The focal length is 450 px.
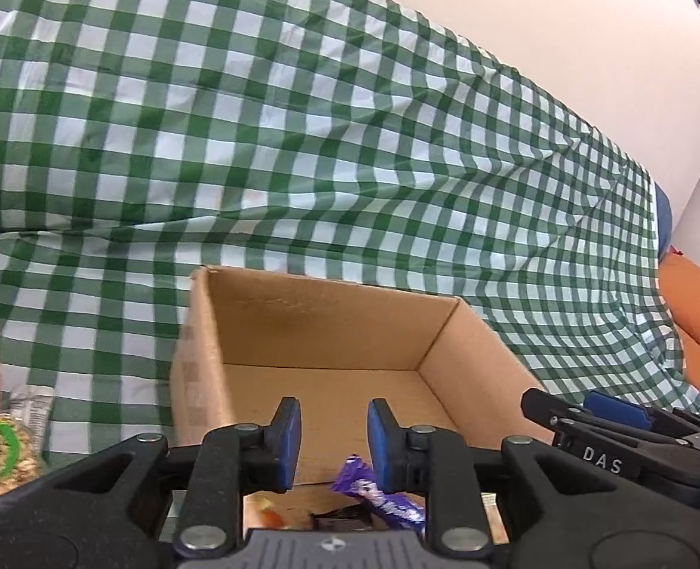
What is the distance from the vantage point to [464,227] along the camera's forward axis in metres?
0.758

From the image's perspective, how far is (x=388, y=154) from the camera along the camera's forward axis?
2.088 feet

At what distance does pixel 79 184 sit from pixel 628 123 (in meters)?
1.427

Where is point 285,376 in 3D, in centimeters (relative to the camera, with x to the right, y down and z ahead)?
(-6.1, 8.8, 41.6)

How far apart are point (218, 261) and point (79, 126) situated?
253mm

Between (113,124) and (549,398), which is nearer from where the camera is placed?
(549,398)

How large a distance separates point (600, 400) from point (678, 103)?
64.25 inches

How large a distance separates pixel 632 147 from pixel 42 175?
1.538 metres

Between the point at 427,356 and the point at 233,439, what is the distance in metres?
0.424

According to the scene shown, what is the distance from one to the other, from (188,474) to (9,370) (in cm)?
34.1

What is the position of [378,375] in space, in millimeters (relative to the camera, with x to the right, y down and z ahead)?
(32, 98, 475)

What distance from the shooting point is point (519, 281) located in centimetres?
86.1

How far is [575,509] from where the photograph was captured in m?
0.061

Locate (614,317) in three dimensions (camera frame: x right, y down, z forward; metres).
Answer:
(0.679, 0.078, 0.989)

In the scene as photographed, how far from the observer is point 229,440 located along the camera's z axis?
0.091m

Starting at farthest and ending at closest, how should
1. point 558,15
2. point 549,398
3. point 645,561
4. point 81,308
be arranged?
point 558,15
point 81,308
point 549,398
point 645,561

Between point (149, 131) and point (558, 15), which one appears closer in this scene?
point (149, 131)

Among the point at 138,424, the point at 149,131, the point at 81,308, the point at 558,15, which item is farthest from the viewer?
the point at 558,15

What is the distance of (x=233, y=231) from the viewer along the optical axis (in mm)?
555

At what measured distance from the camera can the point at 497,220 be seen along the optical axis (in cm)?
79.3

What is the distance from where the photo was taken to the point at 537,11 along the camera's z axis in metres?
0.792

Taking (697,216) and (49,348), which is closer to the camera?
(49,348)

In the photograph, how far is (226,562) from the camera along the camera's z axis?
0.052 metres
